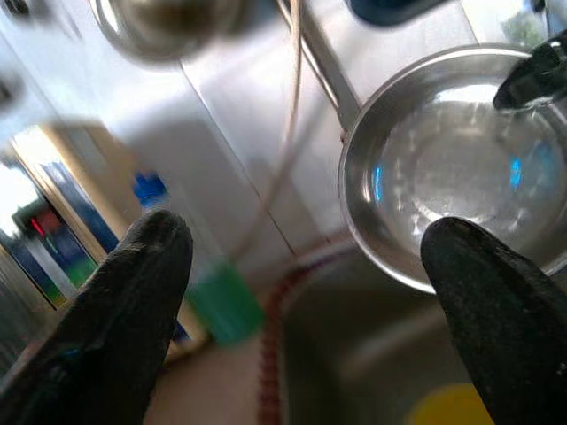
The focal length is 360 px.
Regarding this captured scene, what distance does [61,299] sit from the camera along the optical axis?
36.8 cm

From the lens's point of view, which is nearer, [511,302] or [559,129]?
[511,302]

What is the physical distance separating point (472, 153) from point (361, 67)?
0.31 metres

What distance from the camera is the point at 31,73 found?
0.49 meters

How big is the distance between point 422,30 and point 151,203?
17.30 inches

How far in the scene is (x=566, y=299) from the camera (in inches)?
2.47

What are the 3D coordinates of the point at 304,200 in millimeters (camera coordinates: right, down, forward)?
(28, -18, 542)

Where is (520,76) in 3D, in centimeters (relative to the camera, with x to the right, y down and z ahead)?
(14.1, -8.2, 21.1)

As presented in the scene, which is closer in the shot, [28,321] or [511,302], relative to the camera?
[511,302]

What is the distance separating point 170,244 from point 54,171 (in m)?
0.33

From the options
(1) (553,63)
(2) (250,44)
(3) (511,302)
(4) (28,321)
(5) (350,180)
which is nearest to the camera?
(3) (511,302)

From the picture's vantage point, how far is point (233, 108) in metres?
0.52

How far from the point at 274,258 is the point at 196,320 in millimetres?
194

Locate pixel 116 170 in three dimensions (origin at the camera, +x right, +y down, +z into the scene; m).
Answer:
(-0.190, -0.047, 0.397)

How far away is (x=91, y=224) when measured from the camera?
0.35m

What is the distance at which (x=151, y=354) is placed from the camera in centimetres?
7.2

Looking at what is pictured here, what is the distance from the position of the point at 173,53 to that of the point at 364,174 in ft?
1.10

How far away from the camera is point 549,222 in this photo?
219 millimetres

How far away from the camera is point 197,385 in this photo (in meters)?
0.34

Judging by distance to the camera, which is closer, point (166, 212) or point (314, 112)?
point (166, 212)

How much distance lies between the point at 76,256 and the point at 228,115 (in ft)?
0.90

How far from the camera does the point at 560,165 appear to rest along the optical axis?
22.0cm

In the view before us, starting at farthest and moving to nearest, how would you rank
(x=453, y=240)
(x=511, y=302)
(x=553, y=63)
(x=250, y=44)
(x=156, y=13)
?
(x=250, y=44)
(x=156, y=13)
(x=553, y=63)
(x=453, y=240)
(x=511, y=302)
